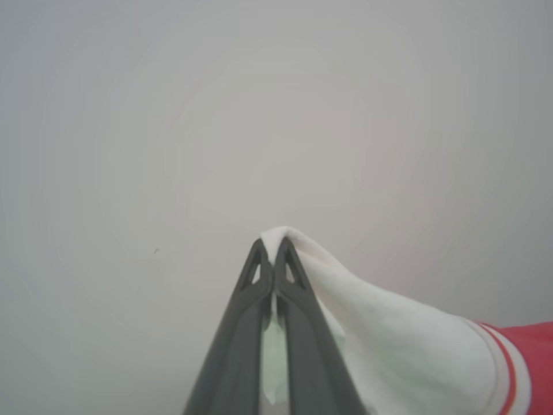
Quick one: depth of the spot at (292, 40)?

approx. 32.3 cm

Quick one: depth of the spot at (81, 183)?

approx. 34.5 cm

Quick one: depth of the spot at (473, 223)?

approx. 42.0 cm

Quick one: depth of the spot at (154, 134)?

approx. 33.7 cm

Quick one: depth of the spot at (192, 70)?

approx. 32.1 cm

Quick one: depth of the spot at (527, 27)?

approx. 34.4 cm

